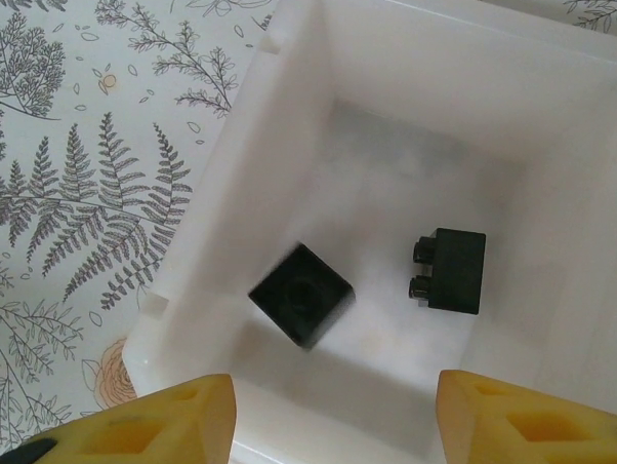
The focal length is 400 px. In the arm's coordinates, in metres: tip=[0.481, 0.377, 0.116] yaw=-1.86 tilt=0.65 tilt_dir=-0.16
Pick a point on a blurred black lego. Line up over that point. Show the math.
Blurred black lego: pixel (301, 295)
Where the gripper would land: (353, 358)
Gap right in the image ≈ -0.020 m
Gap up in the image ≈ 0.028 m
Image right, in the arm's axes = (cos(yaw), sin(yaw)) = (cos(-1.86), sin(-1.86)) = (-0.285, -0.958)
Image up, in the arm's axes = (-sin(yaw), cos(yaw)) = (0.958, -0.285)
Move = gap right · image right + gap up · image up = -0.020 · (-0.285, -0.958) + 0.028 · (0.958, -0.285) = (0.033, 0.011) m
Target = tip + move = (0.481, 0.377) + (0.033, 0.011) = (0.514, 0.388) m
Distance to move = √(0.033² + 0.011²) = 0.035 m
Lined up before moving (within 0.02 m)? 0.035 ≥ 0.02, so no
